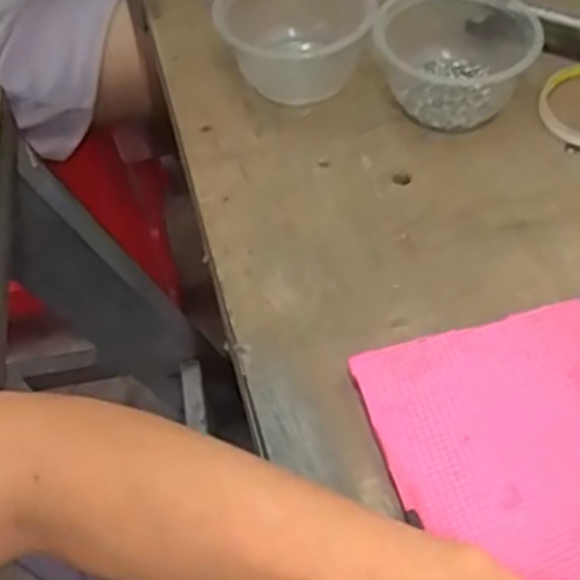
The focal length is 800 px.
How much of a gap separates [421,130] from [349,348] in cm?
19.7

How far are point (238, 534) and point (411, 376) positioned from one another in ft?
0.482

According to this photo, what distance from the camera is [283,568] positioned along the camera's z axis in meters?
0.330

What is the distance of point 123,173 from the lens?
1395 millimetres

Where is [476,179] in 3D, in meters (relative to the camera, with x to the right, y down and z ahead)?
(0.127, -0.075, 0.537)

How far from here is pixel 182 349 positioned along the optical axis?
104.4cm

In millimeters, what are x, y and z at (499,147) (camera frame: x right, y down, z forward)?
(148, -101, 556)

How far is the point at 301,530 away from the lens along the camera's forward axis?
338 millimetres

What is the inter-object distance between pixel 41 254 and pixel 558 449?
581 mm

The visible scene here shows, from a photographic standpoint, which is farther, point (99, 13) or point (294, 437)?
point (99, 13)

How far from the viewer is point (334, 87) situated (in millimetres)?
602

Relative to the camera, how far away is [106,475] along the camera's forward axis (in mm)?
342

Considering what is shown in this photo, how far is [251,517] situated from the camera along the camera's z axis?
33.6cm

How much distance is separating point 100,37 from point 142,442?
62.8cm

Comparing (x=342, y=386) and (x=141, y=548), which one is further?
(x=342, y=386)

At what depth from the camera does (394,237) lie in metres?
0.515

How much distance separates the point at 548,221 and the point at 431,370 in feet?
0.493

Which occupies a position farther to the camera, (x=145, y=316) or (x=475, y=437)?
(x=145, y=316)

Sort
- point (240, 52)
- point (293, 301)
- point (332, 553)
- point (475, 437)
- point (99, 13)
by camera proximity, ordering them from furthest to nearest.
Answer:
point (99, 13), point (240, 52), point (293, 301), point (475, 437), point (332, 553)

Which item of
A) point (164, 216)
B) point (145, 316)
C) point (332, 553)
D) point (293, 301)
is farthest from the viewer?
point (164, 216)

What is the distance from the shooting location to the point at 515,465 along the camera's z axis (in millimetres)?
407

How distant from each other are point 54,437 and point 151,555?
64mm

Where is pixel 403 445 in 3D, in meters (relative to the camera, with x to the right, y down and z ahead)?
(0.059, 0.081, 0.417)
